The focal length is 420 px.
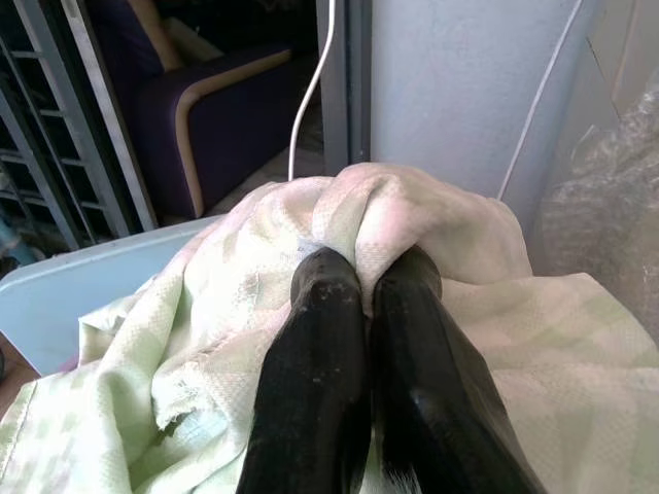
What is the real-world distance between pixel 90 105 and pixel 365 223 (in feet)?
4.05

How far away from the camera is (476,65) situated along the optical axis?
0.70 m

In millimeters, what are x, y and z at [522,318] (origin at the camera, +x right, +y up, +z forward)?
(49, -18, 108)

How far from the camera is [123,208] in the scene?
1.19m

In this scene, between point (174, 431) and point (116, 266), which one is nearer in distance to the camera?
point (174, 431)

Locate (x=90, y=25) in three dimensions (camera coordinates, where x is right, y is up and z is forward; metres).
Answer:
(-0.600, 0.554, 1.015)

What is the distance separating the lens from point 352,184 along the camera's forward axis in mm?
96

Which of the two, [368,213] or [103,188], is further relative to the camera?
[103,188]

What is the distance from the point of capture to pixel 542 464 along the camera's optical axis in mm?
76

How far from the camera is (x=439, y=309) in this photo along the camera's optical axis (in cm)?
6.9

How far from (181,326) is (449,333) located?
93mm

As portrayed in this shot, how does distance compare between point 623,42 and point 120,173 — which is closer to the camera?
point 623,42

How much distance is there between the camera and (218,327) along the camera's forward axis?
0.11 meters

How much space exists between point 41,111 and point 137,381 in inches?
48.83

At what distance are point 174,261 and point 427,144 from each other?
72.9 cm

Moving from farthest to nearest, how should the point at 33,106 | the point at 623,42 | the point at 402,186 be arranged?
the point at 33,106 → the point at 623,42 → the point at 402,186

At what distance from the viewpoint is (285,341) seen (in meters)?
0.06

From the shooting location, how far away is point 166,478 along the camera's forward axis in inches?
4.00

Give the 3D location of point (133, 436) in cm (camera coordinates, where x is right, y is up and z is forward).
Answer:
(-5.4, -5.1, 11.2)

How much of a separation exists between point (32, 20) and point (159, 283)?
3.682ft

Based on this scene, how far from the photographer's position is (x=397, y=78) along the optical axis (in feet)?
2.50

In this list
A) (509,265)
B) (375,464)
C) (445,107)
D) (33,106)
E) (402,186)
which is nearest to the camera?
(375,464)
